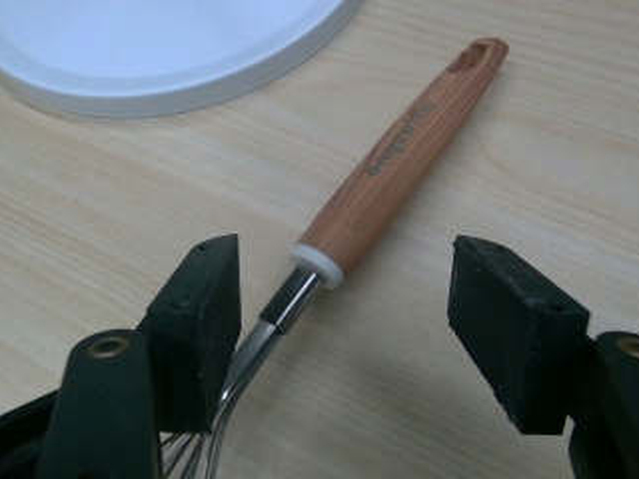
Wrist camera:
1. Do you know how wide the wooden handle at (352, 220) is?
Approx. 1.7 cm
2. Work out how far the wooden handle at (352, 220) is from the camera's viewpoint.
Approx. 13.3 cm
